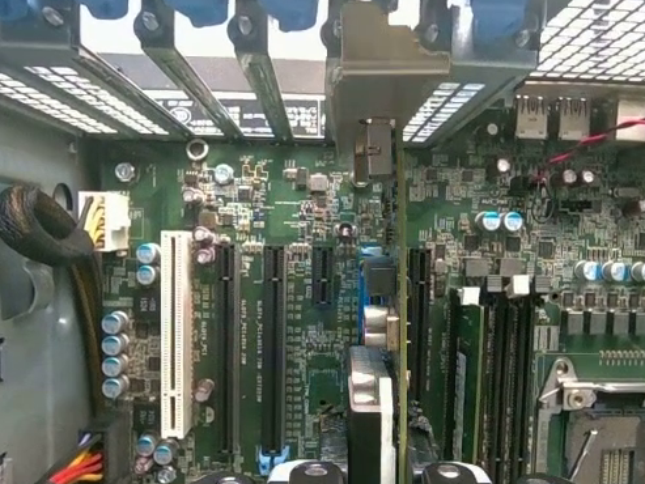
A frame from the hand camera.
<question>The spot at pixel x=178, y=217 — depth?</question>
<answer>about 22.5 cm</answer>
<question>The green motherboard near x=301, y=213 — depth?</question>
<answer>about 22.4 cm</answer>
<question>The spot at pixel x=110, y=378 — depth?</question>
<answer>about 21.7 cm</answer>
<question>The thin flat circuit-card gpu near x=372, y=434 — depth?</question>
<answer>about 12.0 cm</answer>
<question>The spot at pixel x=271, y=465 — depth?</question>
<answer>about 21.3 cm</answer>
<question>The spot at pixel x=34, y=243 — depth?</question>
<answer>about 16.2 cm</answer>
